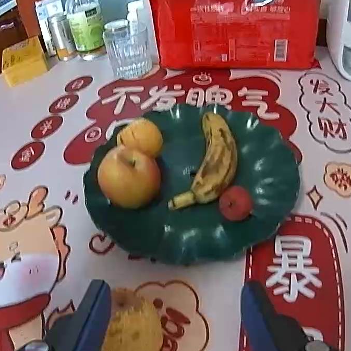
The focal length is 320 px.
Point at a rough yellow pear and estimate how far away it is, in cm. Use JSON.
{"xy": [130, 336], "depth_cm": 20.9}
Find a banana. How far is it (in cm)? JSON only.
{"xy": [216, 160], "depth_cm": 32.9}
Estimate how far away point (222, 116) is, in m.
0.402
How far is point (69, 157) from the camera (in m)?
0.424
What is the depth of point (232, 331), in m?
0.255
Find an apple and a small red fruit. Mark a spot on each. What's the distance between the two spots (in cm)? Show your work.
Apple: at (129, 176), depth ≈ 30.8 cm
Small red fruit: at (236, 203), depth ≈ 30.4 cm
Difference in the image plane ≈ 10.6 cm
Depth difference = 30.8 - 30.4 = 0.4 cm
Total distance = sqrt(difference in the image plane^2 + depth difference^2) = sqrt(10.6^2 + 0.4^2) = 10.6 cm
